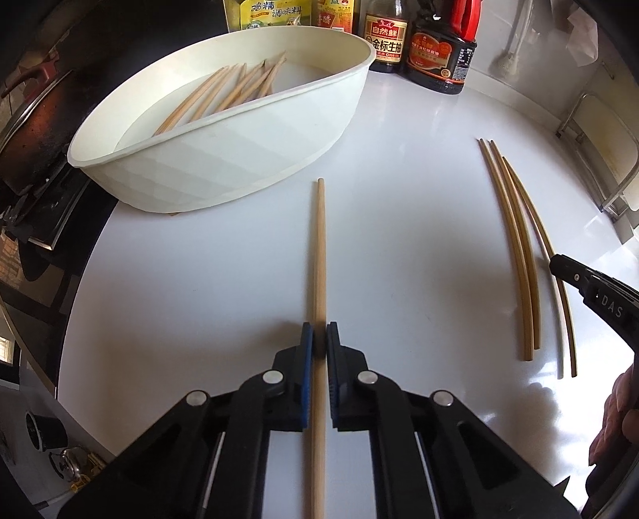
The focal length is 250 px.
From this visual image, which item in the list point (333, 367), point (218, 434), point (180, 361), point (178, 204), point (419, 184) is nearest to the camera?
point (218, 434)

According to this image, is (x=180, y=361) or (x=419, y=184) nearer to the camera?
(x=180, y=361)

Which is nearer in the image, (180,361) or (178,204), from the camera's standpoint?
(180,361)

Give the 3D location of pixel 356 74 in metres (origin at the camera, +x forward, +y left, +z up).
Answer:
(0.114, -0.022, 0.110)

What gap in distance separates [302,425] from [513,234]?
206mm

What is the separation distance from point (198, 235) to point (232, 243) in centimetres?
2.9

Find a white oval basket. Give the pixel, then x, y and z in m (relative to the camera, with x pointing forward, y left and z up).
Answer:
(239,159), at (0.119, 0.043, 0.054)

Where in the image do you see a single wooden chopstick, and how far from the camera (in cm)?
(318, 248), 15.0 cm

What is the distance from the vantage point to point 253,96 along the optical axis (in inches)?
7.49

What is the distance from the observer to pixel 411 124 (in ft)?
0.717

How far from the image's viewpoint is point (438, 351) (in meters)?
0.123

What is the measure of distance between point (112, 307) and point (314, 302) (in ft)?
0.497

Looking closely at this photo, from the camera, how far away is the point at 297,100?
0.330 ft

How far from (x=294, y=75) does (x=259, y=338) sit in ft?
0.896

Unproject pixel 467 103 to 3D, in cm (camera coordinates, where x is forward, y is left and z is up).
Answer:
(26.6, -22.4, 24.0)

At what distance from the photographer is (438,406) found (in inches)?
2.26

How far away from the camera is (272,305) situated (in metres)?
0.135

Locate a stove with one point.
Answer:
(31,119)

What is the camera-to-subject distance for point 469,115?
0.247 metres

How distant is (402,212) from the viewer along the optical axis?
16.5 cm
